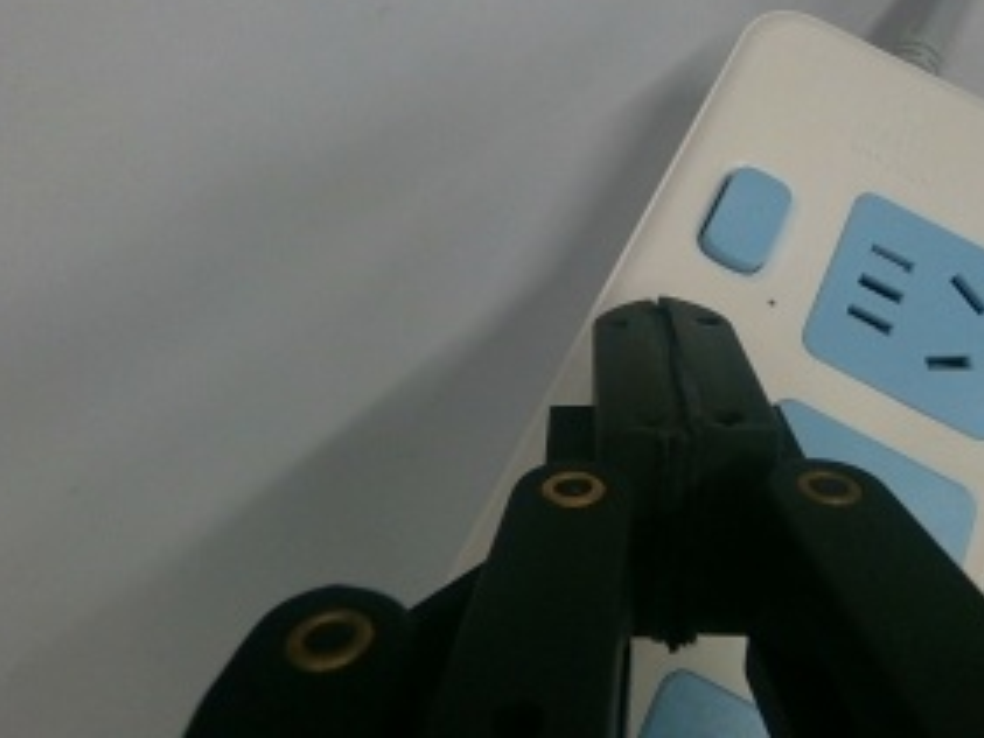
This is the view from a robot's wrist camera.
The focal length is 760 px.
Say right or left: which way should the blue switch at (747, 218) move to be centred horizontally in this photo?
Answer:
Left
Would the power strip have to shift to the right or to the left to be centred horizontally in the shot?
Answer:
Left
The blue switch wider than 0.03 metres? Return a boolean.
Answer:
False
